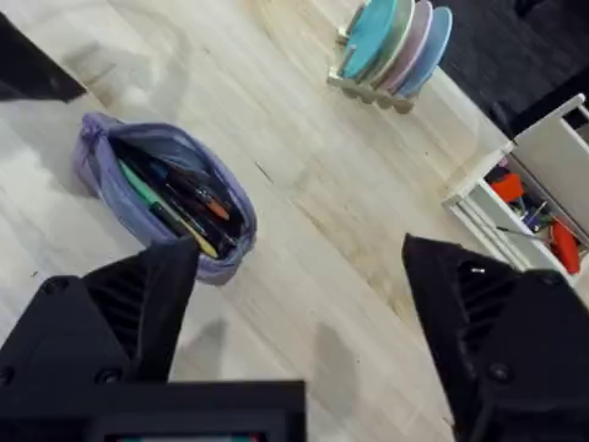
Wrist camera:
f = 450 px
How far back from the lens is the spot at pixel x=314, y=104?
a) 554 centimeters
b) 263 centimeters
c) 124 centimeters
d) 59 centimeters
d) 59 centimeters
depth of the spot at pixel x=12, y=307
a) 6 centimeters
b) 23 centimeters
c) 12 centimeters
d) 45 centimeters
d) 45 centimeters
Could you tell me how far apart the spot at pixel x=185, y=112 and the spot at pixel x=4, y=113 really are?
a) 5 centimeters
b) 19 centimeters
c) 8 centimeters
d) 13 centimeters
b) 19 centimeters
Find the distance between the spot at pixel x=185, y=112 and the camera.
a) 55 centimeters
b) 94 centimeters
a) 55 centimeters
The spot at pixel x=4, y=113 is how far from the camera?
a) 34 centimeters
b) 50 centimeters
b) 50 centimeters
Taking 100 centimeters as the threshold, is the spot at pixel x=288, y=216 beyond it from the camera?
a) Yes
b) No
b) No
